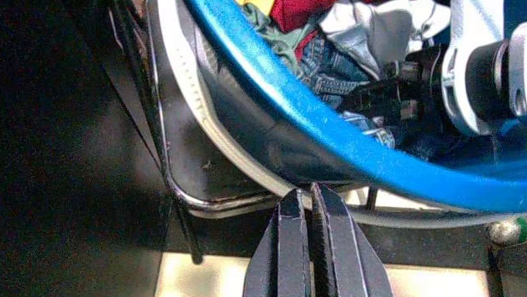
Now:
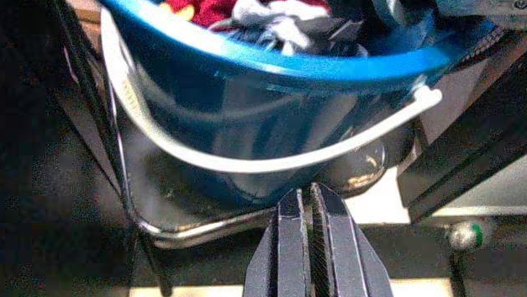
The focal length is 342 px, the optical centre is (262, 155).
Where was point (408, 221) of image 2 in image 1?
hidden
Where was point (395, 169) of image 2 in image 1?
hidden
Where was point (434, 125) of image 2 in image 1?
hidden
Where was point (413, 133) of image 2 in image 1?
hidden
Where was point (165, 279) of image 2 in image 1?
[196, 247]
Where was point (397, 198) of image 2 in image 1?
hidden
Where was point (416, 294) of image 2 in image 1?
[448, 284]
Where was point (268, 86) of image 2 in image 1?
moved
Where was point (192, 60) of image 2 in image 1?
moved
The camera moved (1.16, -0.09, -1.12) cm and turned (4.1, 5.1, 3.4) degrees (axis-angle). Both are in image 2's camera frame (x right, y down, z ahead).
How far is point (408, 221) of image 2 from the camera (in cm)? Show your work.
In image 1: hidden, so can't triangulate
Estimated depth ~ 82.2 cm
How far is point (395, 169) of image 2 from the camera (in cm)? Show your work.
In image 1: hidden, so can't triangulate
Estimated depth ~ 88.1 cm
